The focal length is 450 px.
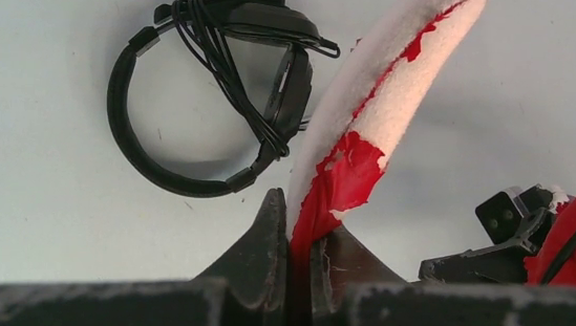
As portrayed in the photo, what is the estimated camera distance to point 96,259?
1.311 ft

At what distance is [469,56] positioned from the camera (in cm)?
51.2

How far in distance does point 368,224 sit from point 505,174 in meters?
0.192

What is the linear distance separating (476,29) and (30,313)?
564 mm

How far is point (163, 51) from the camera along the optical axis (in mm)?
409

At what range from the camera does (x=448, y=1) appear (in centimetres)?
8.8

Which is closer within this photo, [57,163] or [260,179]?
[57,163]

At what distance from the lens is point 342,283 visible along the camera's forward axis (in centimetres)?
7.6

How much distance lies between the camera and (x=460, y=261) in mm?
281

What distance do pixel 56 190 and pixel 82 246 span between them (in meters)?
0.053

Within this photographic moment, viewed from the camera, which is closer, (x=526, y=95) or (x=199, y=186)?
(x=199, y=186)

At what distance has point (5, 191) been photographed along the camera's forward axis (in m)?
0.377

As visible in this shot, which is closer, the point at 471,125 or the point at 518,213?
the point at 518,213

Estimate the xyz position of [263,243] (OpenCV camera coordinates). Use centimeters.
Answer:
(-0.5, 1.7, 9.8)

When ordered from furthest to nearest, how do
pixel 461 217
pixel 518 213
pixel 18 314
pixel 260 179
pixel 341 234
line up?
pixel 461 217 → pixel 260 179 → pixel 518 213 → pixel 341 234 → pixel 18 314

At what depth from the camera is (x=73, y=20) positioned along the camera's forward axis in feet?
1.272

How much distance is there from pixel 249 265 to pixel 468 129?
1.587 ft

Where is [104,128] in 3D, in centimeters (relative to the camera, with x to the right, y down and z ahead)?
(-15.9, -3.0, 39.7)

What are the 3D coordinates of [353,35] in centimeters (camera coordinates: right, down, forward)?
(6.9, -13.5, 46.6)

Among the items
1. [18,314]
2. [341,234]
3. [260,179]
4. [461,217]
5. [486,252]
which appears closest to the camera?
[18,314]

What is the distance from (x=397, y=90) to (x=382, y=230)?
40.9cm

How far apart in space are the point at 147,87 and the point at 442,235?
351mm

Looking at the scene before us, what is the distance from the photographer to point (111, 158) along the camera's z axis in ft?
1.313
